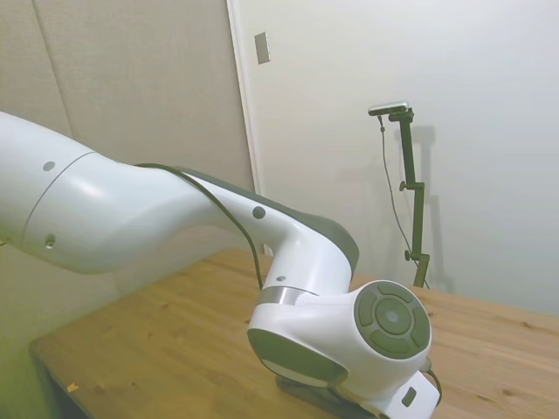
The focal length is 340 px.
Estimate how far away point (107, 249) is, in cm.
29.1
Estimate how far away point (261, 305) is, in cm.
35.6
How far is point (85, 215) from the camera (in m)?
0.28
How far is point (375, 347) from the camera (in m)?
0.28
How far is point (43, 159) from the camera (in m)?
0.28
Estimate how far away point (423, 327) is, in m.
0.29
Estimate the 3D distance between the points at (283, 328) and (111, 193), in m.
0.20
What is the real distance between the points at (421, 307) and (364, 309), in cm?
5.5
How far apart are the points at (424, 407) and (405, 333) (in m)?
0.16
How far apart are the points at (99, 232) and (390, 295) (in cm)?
25.8
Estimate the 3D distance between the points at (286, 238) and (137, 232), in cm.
16.5
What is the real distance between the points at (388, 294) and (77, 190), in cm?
28.1
